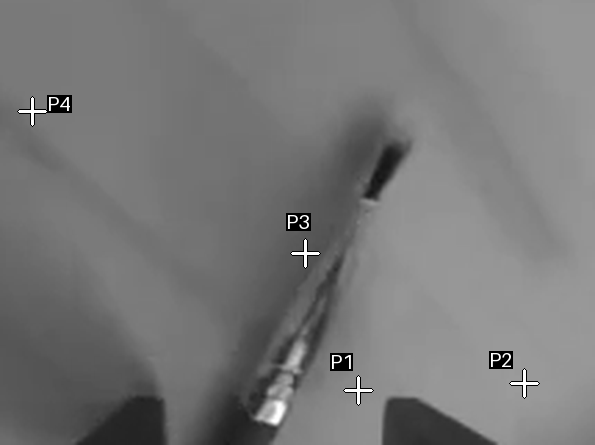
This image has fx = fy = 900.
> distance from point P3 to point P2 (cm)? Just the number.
4.7
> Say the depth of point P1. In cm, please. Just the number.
12.6
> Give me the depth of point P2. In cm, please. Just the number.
13.7
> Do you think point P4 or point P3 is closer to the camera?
point P4
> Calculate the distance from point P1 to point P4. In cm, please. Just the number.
6.2
